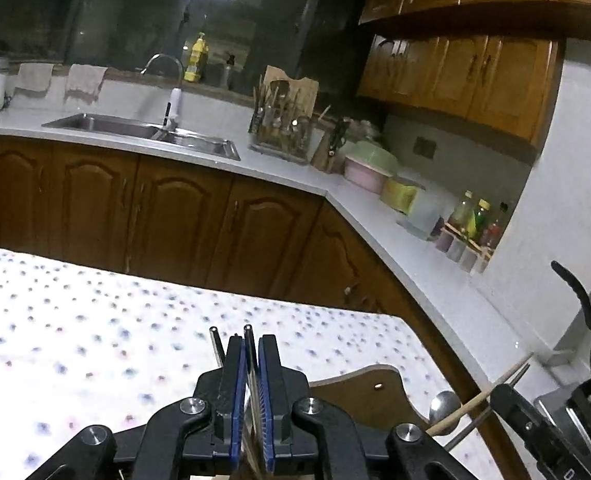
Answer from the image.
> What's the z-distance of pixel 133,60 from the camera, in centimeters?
134.4 cm.
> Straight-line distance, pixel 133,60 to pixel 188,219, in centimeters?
102.4 cm.
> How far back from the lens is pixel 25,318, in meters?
0.274 m.
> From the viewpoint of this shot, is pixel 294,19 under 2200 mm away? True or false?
True.
